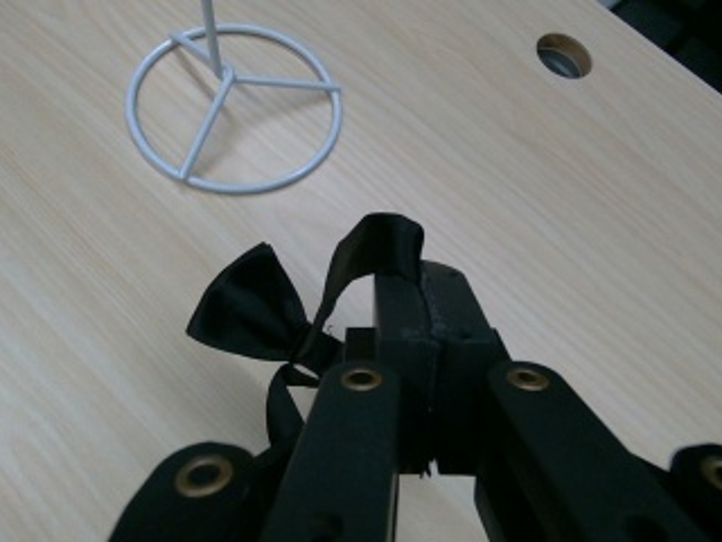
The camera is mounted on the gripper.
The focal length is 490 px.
Seen from the camera, the spot at (138, 82) lies at a depth of 12.6 in.
Along the camera's viewing axis, the spot at (497, 396) is 2.7 in out.
Measured from the camera, the spot at (104, 353) is 10.1 in away.
The spot at (330, 105) is at a depth of 13.3 in.
The spot at (251, 382) appears at a camera distance of 10.3 in.
distance from the spot at (32, 229) to the spot at (330, 105) is roughly 7.7 in
